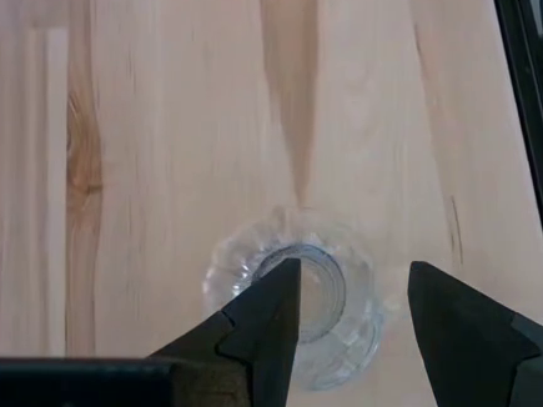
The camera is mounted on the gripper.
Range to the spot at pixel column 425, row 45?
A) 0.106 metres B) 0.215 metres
B)
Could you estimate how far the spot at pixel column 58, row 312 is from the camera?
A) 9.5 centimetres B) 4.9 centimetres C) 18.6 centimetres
C)
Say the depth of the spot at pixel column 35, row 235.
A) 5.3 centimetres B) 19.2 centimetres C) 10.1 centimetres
B)
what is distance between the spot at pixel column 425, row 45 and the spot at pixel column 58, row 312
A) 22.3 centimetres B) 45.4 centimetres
A)
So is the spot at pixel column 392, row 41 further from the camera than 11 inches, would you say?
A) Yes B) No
B)
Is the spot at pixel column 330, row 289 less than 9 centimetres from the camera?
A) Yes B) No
B)
